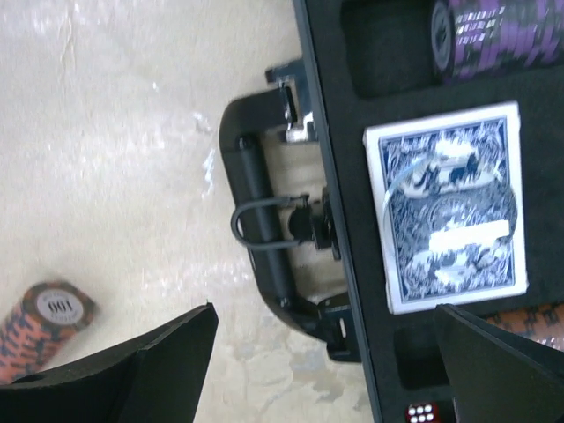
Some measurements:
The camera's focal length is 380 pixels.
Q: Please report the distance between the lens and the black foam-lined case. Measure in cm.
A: Approximately 18.1 cm
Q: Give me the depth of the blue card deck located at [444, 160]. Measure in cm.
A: Approximately 16.4 cm
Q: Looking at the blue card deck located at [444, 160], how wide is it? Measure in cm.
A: Approximately 6.5 cm
